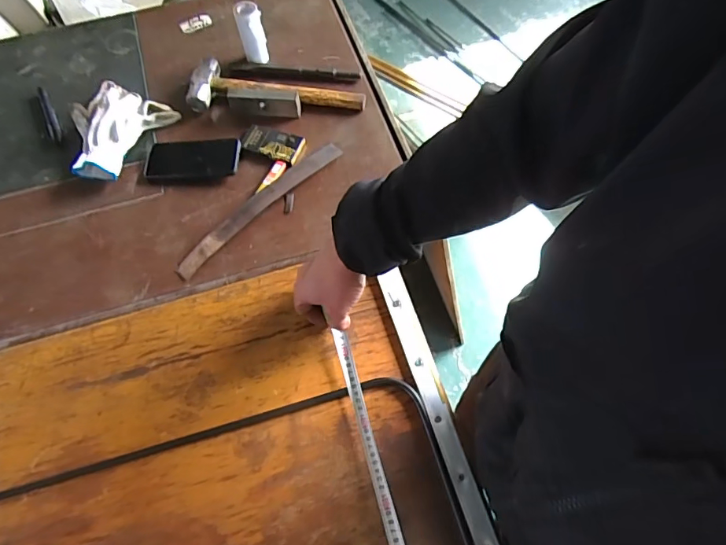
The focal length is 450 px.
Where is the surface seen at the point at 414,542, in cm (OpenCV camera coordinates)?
(6.1, 32.3, 52.8)

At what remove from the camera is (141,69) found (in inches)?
35.67

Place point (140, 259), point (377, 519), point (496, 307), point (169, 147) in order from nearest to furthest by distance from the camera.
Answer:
point (377, 519)
point (140, 259)
point (169, 147)
point (496, 307)

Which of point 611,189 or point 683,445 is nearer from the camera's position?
point 683,445

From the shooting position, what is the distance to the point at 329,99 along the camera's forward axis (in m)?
0.806

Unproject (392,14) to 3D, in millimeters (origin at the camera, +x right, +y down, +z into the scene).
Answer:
(129, -1129, 2035)

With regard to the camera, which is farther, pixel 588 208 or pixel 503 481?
pixel 503 481

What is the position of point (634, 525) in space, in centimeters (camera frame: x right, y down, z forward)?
(14.0, 13.1, 22.6)

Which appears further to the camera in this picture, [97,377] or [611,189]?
[97,377]

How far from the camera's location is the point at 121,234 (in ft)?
2.407

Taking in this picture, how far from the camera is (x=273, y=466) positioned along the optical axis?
0.574m

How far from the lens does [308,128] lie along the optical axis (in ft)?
2.610

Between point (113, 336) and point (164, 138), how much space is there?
0.358 metres

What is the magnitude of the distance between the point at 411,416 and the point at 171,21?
89.9 centimetres

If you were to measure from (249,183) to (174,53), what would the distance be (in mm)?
377

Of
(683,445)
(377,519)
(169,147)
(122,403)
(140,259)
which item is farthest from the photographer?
(169,147)

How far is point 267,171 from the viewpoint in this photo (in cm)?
76.5

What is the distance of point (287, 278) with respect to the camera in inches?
26.93

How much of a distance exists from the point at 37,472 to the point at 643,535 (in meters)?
0.675

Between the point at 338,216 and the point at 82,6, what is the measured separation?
1.070m

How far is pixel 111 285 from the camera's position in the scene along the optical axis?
69.4 centimetres

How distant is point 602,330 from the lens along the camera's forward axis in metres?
0.222

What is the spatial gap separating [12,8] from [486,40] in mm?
1647
